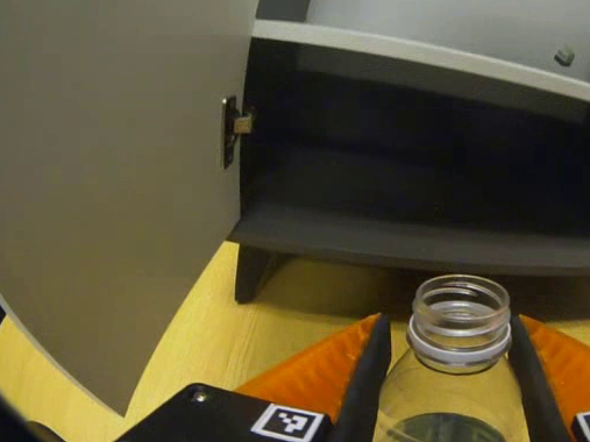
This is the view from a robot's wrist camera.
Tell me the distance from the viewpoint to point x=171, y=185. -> In camera coordinates, point x=171, y=185 has a depth of 0.225 m.
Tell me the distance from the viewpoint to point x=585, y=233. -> In camera coordinates, point x=585, y=233 has a depth of 0.317 m.
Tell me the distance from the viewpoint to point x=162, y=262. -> In camera coordinates, point x=162, y=262 has a depth of 0.231 m.
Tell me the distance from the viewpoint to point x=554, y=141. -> In camera coordinates, point x=554, y=141 has a depth of 0.444 m.
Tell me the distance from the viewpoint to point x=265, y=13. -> In camera coordinates, point x=265, y=13 has a depth of 0.306 m.
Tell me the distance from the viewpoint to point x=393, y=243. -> In camera coordinates, point x=393, y=243 has a depth of 0.332 m.
